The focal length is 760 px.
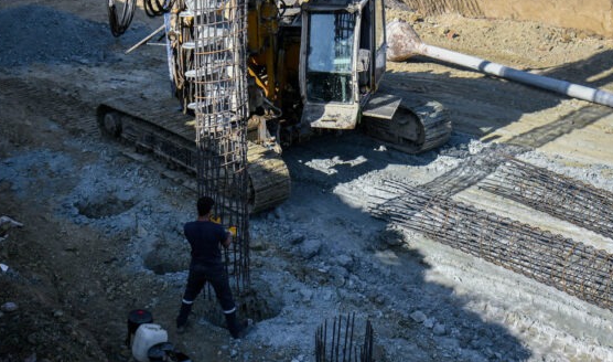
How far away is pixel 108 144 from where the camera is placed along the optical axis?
11107 millimetres

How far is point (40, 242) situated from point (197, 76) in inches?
106

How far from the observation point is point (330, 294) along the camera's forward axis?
7.74 m

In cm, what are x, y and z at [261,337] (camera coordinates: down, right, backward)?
(142, -42, -715)

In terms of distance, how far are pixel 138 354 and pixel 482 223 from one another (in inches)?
177

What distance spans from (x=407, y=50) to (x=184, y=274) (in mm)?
9509

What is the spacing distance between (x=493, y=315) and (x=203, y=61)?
382 centimetres

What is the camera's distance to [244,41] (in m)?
7.44

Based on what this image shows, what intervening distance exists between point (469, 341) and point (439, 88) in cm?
795

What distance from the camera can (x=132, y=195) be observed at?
9.69m

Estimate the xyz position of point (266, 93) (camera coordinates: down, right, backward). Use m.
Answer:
(-1.14, -0.53, -9.87)

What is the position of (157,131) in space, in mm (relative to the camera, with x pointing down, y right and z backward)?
(-659, -2009, -10128)

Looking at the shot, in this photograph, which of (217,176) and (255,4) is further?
(255,4)

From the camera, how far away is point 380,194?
10087 millimetres

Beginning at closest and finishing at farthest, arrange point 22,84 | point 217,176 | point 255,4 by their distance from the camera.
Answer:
point 217,176
point 255,4
point 22,84

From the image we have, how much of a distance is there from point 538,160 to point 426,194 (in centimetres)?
223

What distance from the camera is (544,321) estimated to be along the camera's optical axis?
25.1ft

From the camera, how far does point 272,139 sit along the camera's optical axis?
974 centimetres

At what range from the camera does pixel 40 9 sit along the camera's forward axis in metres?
16.4

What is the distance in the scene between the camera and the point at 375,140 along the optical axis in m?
11.6

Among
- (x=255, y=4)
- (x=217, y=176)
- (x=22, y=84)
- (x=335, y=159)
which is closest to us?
(x=217, y=176)

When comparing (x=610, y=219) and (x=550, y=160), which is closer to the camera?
(x=610, y=219)

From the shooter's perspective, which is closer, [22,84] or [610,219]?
[610,219]
